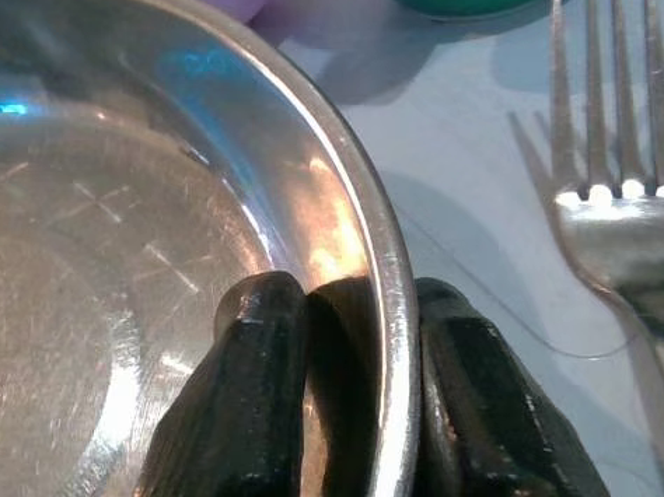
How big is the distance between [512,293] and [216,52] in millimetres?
74

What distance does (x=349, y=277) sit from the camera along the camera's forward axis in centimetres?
9.0

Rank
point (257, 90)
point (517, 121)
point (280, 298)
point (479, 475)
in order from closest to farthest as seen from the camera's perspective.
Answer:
point (479, 475) → point (280, 298) → point (257, 90) → point (517, 121)

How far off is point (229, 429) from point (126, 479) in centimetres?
5.1

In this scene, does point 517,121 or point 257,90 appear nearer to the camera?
point 257,90

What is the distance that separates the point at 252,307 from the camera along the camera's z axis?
0.257 feet

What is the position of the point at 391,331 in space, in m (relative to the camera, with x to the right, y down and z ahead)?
(0.008, 0.011, 0.075)

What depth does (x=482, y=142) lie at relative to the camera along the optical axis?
0.141 m

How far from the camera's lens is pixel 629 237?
110mm

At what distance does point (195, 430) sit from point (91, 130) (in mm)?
93

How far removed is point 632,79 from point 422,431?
112 mm

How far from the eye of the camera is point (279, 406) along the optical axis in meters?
0.065

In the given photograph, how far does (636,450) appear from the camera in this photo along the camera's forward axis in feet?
0.305

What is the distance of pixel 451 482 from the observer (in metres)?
0.062

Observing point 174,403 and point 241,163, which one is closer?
point 174,403

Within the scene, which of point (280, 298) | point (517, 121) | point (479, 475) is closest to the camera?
point (479, 475)

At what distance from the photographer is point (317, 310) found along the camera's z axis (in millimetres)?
101

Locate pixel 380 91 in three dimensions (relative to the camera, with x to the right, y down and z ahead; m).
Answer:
(0.014, -0.044, 0.162)

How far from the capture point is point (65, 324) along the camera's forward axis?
4.53 inches

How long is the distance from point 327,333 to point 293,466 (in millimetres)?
38

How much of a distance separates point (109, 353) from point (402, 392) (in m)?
0.067

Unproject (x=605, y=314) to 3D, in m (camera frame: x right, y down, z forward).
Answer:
(0.052, 0.013, 0.109)

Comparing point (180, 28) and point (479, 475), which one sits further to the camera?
point (180, 28)
